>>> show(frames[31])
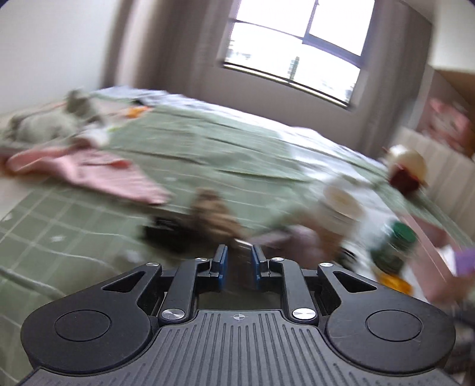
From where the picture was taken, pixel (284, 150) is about 73 centimetres away.
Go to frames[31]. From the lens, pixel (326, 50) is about 176 centimetres away.
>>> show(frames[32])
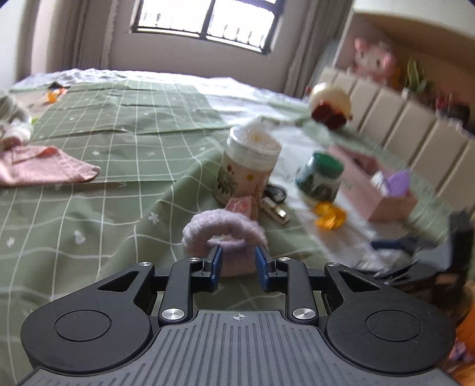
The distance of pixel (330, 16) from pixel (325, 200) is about 238 centimetres.
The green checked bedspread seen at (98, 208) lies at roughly 24 centimetres from the camera.
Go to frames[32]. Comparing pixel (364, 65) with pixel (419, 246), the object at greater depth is pixel (364, 65).
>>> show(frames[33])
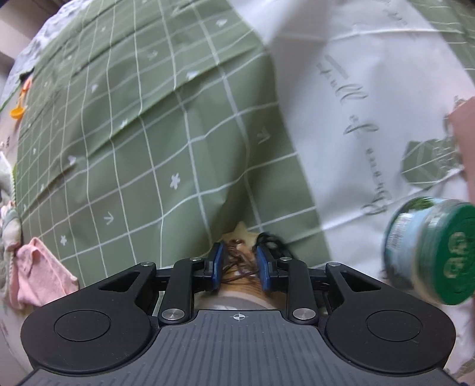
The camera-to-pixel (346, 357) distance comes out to 4 centimetres.
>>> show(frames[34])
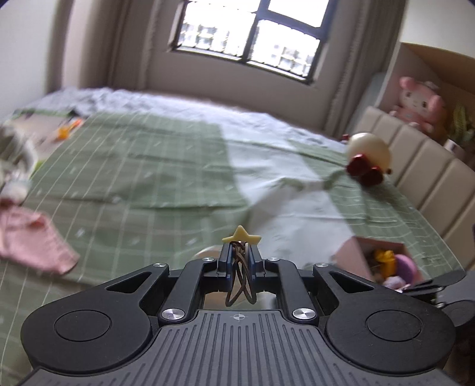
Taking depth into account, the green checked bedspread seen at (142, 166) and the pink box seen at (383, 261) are 60 centimetres apart.
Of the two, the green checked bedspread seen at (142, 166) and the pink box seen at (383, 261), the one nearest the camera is the pink box.
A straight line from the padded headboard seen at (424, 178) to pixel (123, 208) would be 112 centimetres long.
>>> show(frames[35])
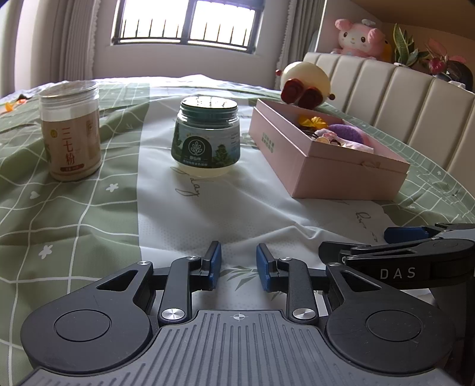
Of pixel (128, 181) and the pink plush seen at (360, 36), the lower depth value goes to pixel (128, 181).
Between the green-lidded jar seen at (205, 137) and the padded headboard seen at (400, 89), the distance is 84 centimetres.
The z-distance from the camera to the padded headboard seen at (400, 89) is 61 centimetres.
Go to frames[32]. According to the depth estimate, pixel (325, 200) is 38 centimetres from the camera.
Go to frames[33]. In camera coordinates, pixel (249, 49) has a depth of 18 centimetres.
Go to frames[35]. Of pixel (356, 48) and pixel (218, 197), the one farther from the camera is pixel (356, 48).
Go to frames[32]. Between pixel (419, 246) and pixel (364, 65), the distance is 154 centimetres.
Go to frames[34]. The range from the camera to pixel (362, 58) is 157 centimetres.
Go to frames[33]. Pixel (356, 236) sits 16 centimetres from the camera.
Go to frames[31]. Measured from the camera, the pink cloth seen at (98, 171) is 31 centimetres away.
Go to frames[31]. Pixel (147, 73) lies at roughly 176 centimetres from the camera.
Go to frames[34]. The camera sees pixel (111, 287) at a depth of 7 centimetres.
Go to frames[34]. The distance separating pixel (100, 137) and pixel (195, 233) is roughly 48 centimetres.
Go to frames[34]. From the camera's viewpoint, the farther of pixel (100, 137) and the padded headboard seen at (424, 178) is the padded headboard seen at (424, 178).
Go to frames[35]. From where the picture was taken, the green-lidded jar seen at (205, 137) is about 23 centimetres away.
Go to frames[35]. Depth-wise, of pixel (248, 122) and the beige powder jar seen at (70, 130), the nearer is the beige powder jar seen at (70, 130).
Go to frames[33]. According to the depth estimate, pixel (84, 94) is 25 centimetres from the camera.
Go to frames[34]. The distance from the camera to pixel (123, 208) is 39 centimetres.
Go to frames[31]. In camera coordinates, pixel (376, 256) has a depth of 30 centimetres.
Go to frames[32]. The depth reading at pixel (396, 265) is 30 centimetres.
